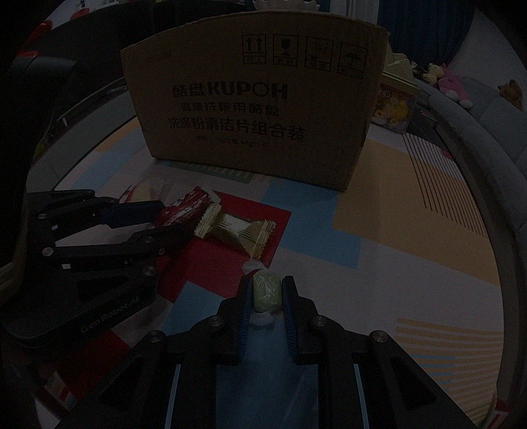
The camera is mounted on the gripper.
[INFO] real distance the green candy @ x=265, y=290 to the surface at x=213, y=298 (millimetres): 40
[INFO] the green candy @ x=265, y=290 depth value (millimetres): 110
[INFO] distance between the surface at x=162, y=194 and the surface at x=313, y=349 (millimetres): 183
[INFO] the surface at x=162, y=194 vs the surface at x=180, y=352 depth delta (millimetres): 119
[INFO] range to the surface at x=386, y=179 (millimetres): 201
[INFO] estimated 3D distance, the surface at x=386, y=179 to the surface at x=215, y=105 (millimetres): 196
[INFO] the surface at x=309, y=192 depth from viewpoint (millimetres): 185
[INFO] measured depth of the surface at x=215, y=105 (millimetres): 144
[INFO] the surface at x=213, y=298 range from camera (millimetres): 126
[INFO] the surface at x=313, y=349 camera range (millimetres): 63
